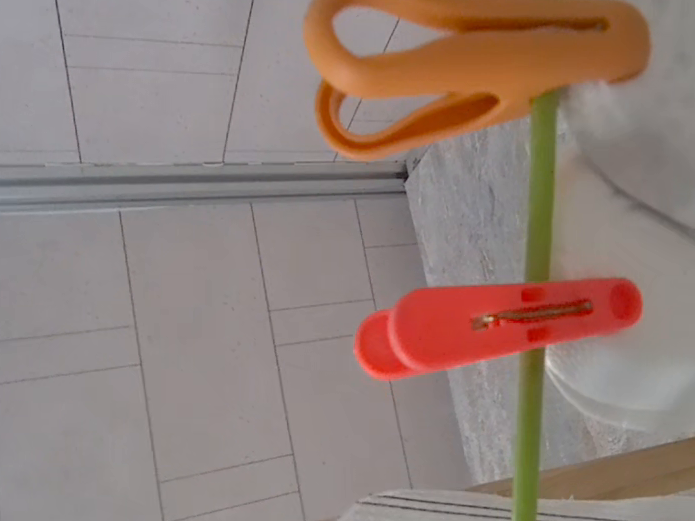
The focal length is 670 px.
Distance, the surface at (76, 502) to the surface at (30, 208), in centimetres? 27.1cm
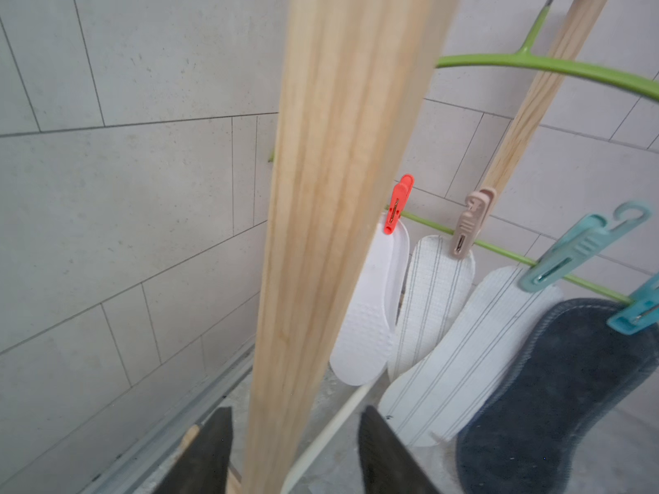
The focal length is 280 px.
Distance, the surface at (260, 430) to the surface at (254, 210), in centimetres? 23.9cm
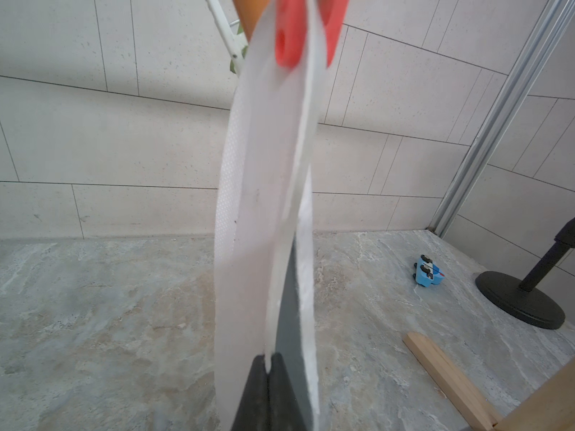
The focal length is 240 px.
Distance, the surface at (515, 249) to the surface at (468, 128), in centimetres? 26.3cm
